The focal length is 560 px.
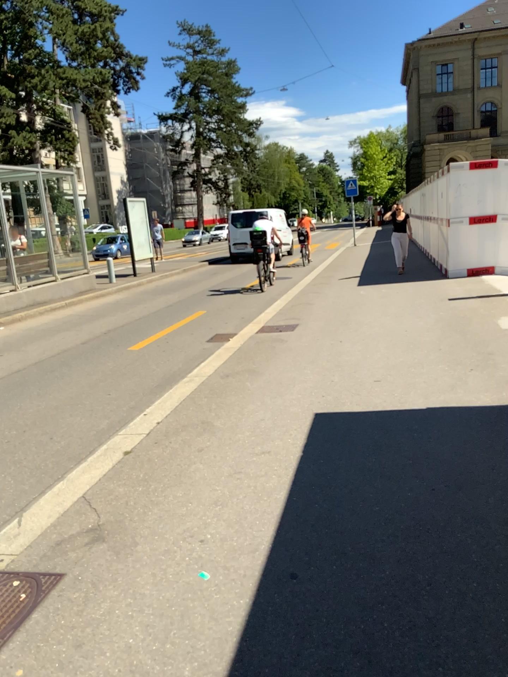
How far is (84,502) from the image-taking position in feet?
10.1

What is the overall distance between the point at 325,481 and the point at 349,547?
62 centimetres

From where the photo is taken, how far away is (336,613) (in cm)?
203

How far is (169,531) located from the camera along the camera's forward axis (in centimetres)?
268

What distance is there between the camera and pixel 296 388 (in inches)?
186

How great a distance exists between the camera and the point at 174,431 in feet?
13.1

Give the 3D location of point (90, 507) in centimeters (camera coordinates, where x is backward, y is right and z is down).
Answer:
(-300, -89, 92)

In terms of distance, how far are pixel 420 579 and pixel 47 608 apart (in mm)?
1463

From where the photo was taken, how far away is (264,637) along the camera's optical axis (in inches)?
76.5

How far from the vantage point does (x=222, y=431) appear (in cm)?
391

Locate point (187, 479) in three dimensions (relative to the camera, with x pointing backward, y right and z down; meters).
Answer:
(-3.22, -0.39, 0.82)

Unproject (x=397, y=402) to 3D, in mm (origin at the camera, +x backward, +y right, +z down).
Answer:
(-4211, 1068, 493)

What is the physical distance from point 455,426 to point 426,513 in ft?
3.80

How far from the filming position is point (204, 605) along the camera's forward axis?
213 cm

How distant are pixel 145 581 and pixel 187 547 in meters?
0.27

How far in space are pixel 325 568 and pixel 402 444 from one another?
1.31 meters

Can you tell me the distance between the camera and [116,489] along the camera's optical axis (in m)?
3.18
